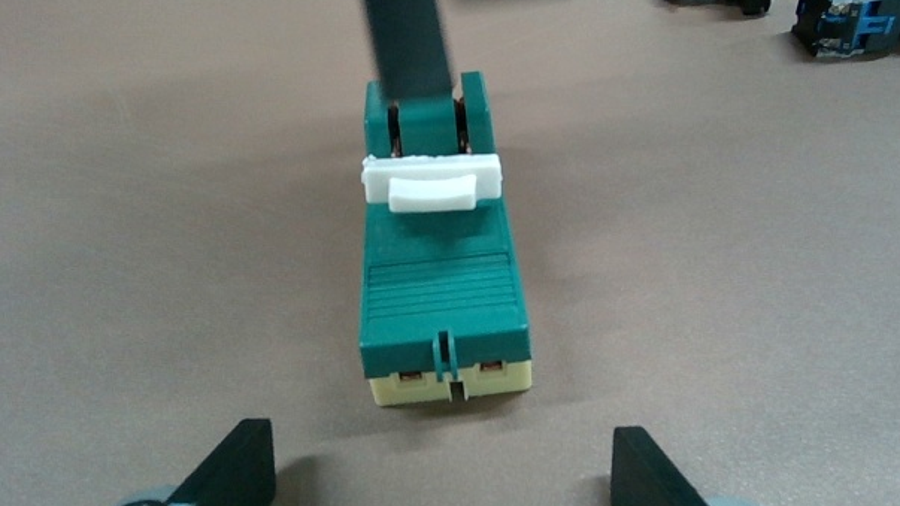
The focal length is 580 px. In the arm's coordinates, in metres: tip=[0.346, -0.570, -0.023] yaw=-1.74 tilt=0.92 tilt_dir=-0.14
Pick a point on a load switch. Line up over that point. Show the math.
Load switch: at (441, 296)
Where the gripper would land: (445, 453)
Error right in the image ≈ 0.002 m
Error up in the image ≈ 0.023 m
Image right, in the arm's axes = (cos(yaw), sin(yaw)) = (cos(-1.74), sin(-1.74)) = (-0.168, -0.986)
Image up, in the arm's axes = (-sin(yaw), cos(yaw)) = (0.986, -0.168)
Move = error right × image right + error up × image up = 0.002 × (-0.168, -0.986) + 0.023 × (0.986, -0.168) = (0.022, -0.006) m
Target = tip + move = (0.346, -0.570) + (0.022, -0.006) = (0.368, -0.576) m
Length of the move = √(0.022² + (-0.006)²) = 0.023 m
Already lined up (within 0.02 m)? 0.023 ≥ 0.02, so no
